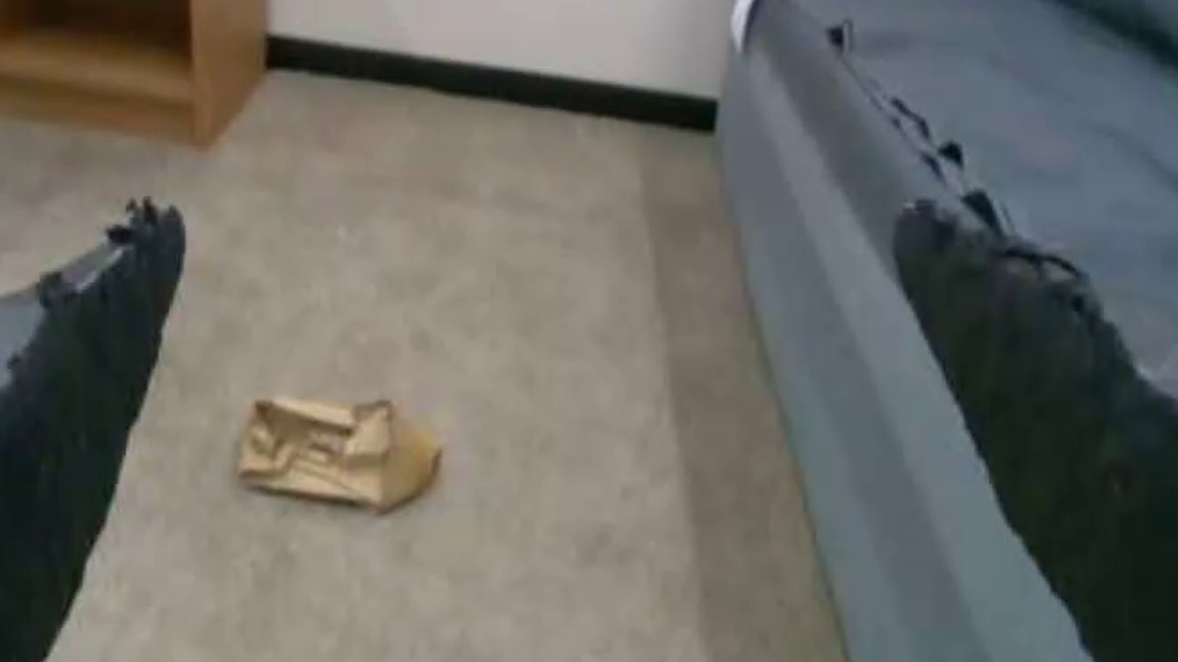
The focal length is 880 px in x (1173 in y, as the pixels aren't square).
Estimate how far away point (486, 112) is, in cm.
156.5
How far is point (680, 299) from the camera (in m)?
1.145
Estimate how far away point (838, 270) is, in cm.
76.4
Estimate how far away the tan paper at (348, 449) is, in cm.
80.9
